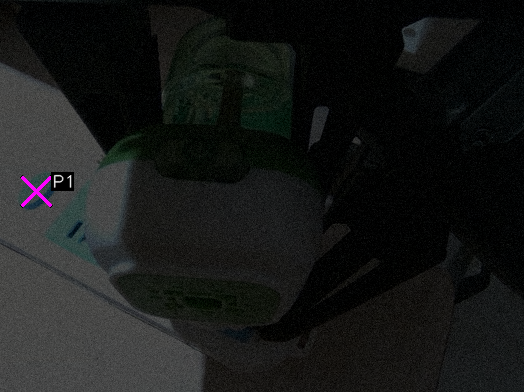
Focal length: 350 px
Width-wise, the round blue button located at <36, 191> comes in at 21 millimetres.
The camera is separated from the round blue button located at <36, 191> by 169 millimetres.
